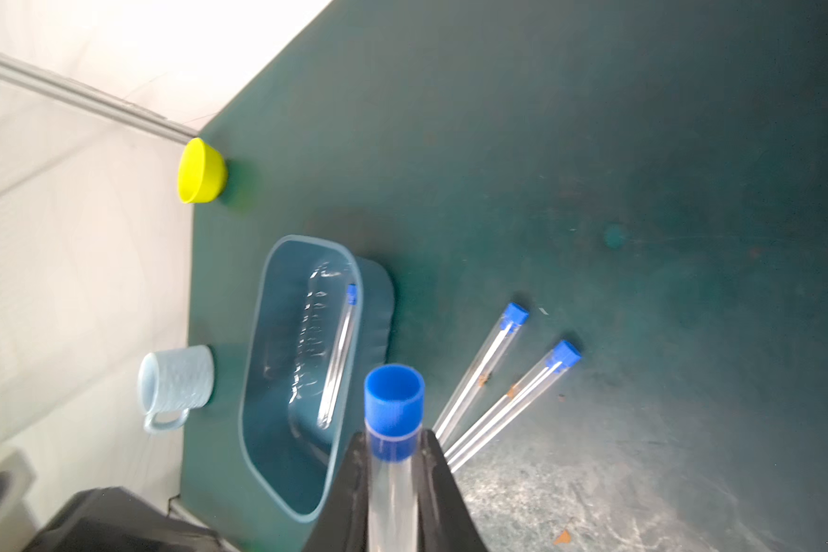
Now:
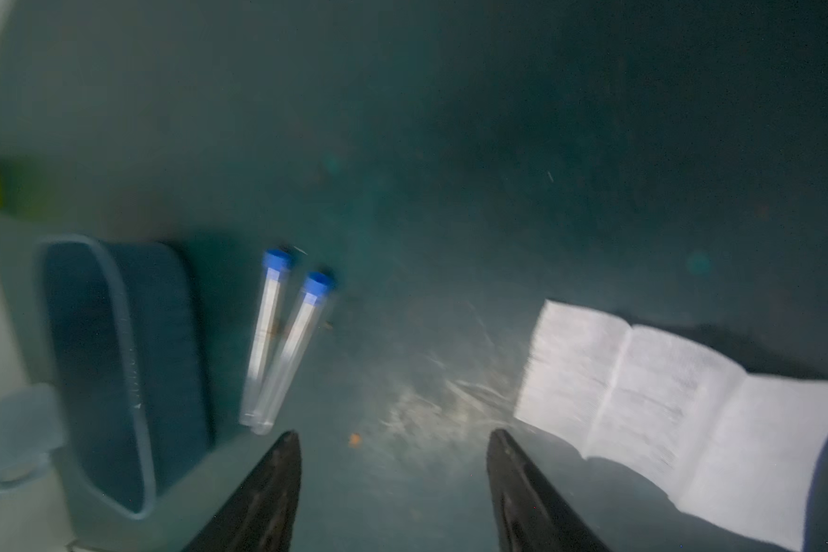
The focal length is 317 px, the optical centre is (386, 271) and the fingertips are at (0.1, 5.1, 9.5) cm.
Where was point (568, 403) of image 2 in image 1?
out of view
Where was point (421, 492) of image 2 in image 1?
out of view
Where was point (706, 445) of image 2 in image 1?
out of view
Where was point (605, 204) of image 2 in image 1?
out of view
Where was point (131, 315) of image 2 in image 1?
[361, 327]
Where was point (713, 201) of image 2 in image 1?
out of view
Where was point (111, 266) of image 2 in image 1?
[358, 279]
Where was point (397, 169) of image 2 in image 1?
[715, 262]
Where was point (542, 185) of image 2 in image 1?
out of view
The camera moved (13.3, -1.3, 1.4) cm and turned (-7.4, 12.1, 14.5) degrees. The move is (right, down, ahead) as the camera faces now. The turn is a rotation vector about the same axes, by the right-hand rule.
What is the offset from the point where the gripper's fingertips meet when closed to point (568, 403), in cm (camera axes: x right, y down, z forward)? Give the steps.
Match in image 1: out of view, so can't triangulate
Estimated depth ≈ 17.6 cm
Right of the camera ≈ 10.1 cm
Down from the camera ≈ 6.9 cm
Offset = (right, down, depth) - fingertips = (10.1, 6.9, 17.6) - (0.1, 5.1, 9.5) = (10.0, 1.8, 8.1) cm
Would the fingertips close on that exact spot? no
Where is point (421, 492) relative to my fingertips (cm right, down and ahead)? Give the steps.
Match in image 1: out of view, so can't triangulate
Estimated depth ≈ 22.7 cm
Right of the camera ≈ 2.4 cm
Down from the camera ≈ 14.8 cm
Offset = (right, down, depth) - fingertips = (2.4, 14.8, 22.7) - (0.1, 5.1, 9.5) = (2.3, 9.7, 13.2) cm
Would the fingertips close on that exact spot? no
